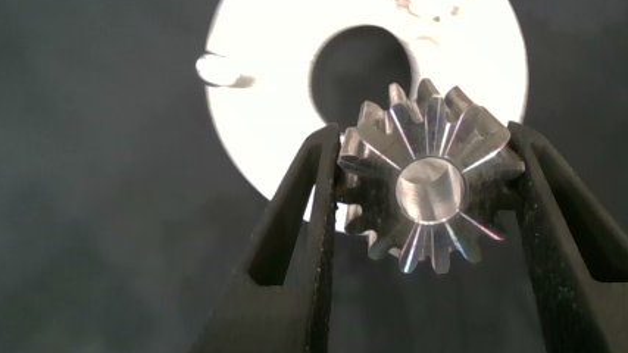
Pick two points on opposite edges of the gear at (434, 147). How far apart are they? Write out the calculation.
Actual size ≈ 4.3 cm
Endpoints: (398, 258), (455, 88)
Size in pixels = sqrt((455 - 398)^2 + (258 - 88)^2) = 179 px
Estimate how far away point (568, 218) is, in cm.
9.5
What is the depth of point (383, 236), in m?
0.11
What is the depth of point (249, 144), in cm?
21.7
